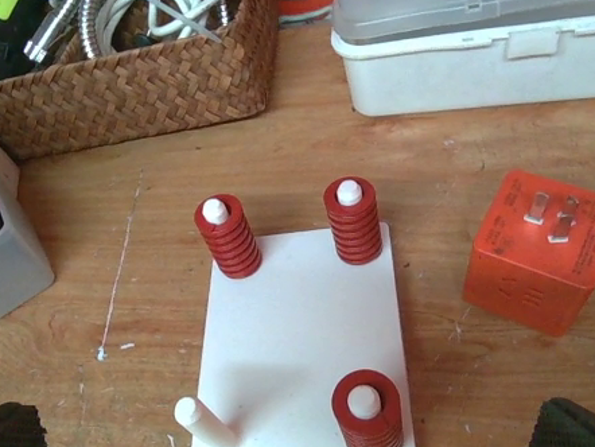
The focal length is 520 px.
Of point column 151, row 148 and point column 580, row 279, is the latter farther from the camera?
Answer:
No.
From the camera, how far is point column 163, row 317 (cm)? Digits only.
Answer:
36
How far from the camera would you say point column 504, row 108 is (cm)? Digits only.
Answer:
41
